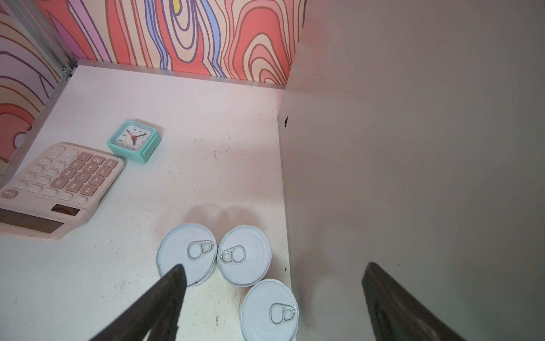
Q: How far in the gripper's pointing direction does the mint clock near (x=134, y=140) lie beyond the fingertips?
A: about 27.3 cm
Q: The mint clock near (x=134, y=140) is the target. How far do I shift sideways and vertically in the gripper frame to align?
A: 25.1 cm left, 2.7 cm down
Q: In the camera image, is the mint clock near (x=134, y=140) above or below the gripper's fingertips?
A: above
